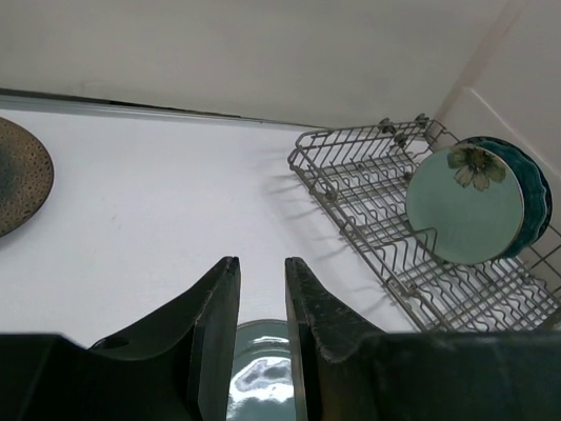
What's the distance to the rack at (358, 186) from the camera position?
784 mm.
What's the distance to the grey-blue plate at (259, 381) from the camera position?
464 mm.
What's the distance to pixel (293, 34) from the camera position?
740 mm.
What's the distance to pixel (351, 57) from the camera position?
823 mm.
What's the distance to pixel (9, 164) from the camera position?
524 mm.
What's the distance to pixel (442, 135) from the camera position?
1055 mm.
